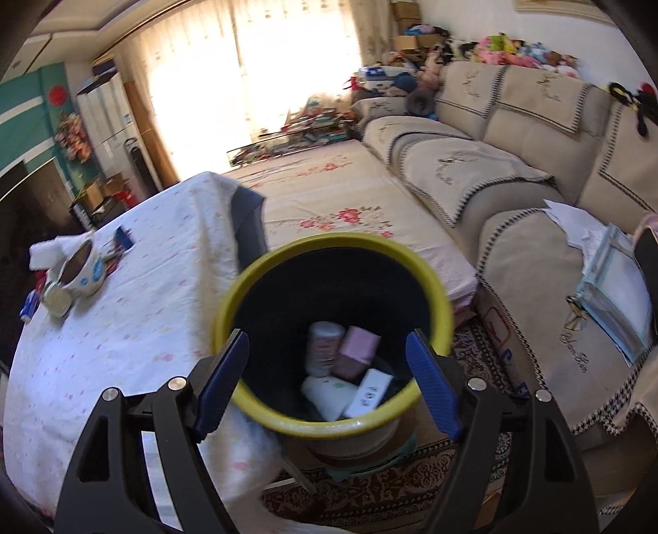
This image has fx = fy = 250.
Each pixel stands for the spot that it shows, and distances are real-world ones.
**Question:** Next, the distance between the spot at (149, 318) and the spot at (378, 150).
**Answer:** Looks like 1662mm.

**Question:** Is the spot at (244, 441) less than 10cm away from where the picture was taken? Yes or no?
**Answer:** No.

